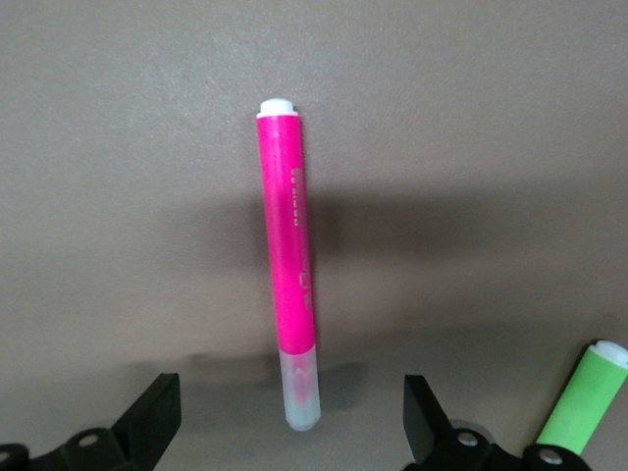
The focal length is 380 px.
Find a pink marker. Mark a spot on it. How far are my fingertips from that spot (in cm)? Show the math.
Where the fingertips would meet: pixel (293, 383), depth ≈ 16.4 cm
Pink marker: pixel (278, 118), depth ≈ 13.0 cm
Ahead = object depth − fingertip depth = 13.0 − 16.4 = -3.4 cm
Right of the fingertips ≈ -0.3 cm
Down from the fingertips ≈ -10.4 cm
Total distance = √(ahead² + right² + down²) = √((-3.4)² + (-0.3)² + (-10.4)²) = 10.9 cm
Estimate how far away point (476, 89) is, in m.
0.140
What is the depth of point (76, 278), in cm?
15.6
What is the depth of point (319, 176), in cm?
14.7
